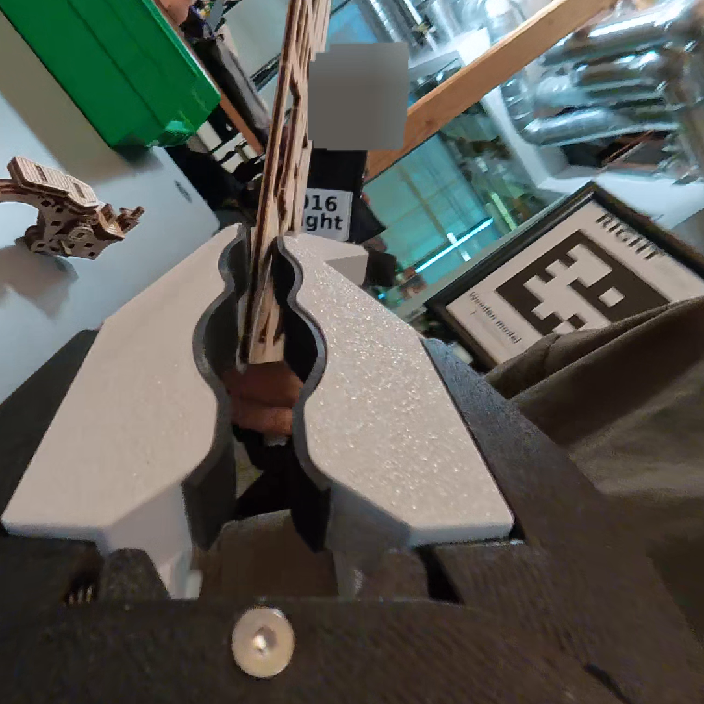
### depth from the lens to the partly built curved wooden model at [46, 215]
8.2 in from the camera.

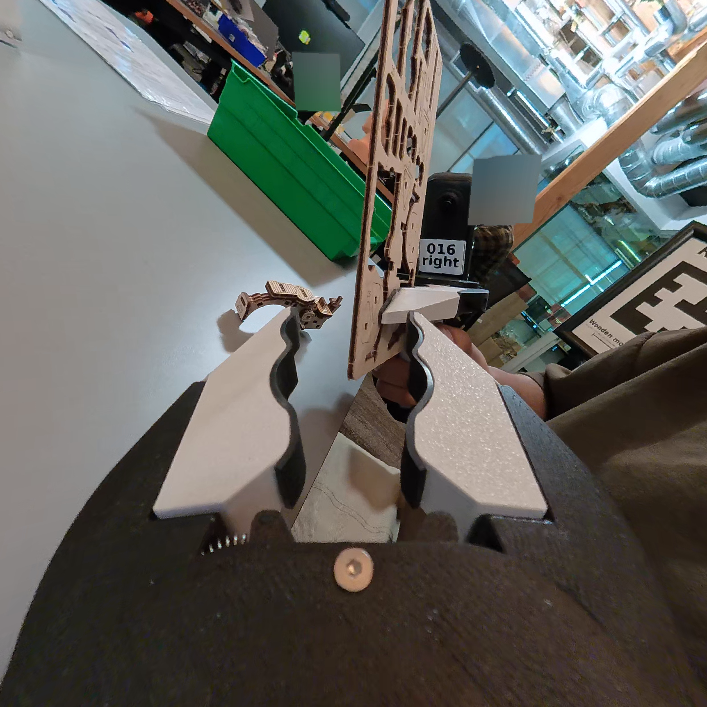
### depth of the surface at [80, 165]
9.5 in from the camera.

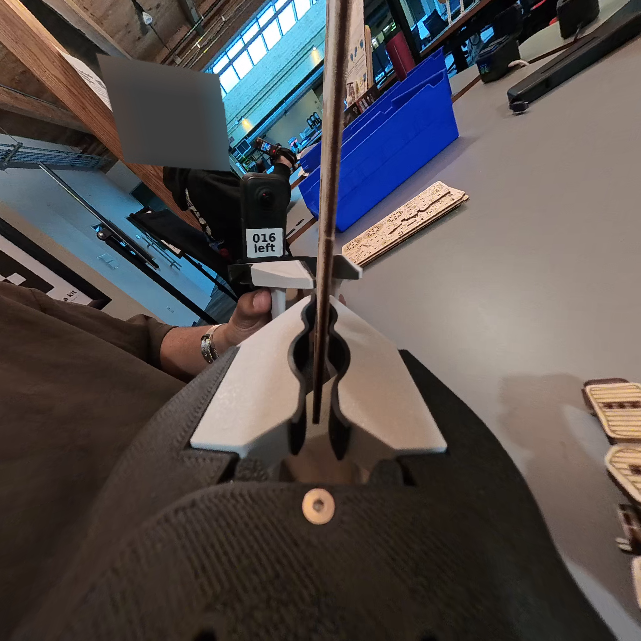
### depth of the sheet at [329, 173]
3.1 in from the camera.

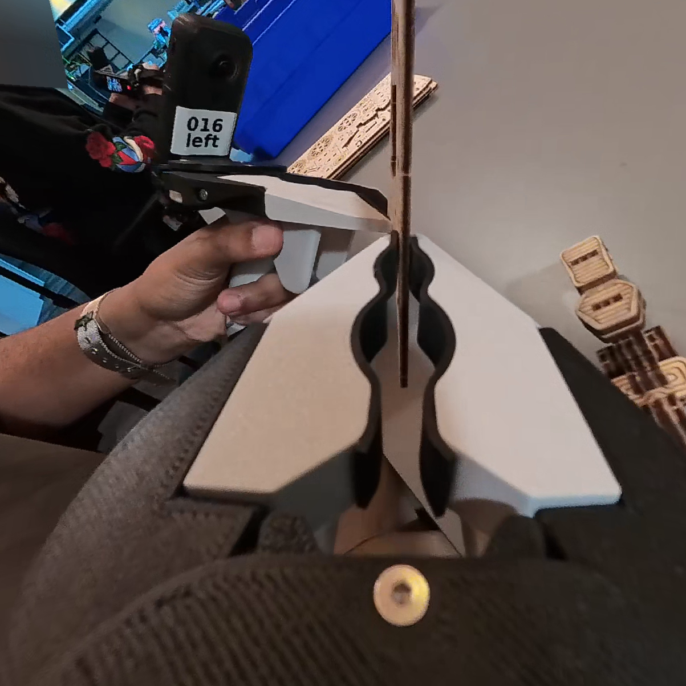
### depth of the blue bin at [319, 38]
19.5 in from the camera.

